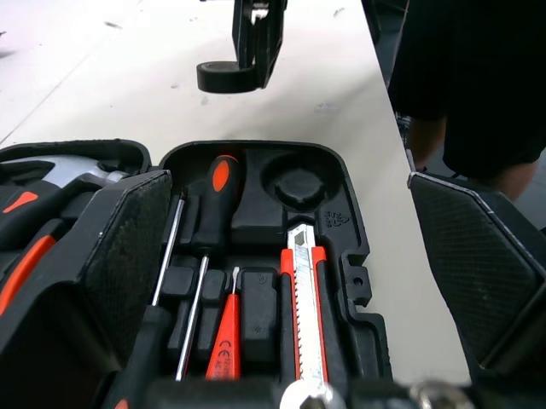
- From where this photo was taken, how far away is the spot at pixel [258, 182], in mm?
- That's 230 mm.
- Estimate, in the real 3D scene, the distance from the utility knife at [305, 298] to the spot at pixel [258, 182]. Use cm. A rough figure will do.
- 9 cm
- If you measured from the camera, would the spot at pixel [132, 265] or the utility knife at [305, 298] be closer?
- The spot at pixel [132, 265] is closer to the camera.
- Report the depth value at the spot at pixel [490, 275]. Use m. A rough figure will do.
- Close to 0.06 m.
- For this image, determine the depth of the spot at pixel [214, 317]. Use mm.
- Looks like 172 mm.
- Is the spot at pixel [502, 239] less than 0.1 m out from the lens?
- yes
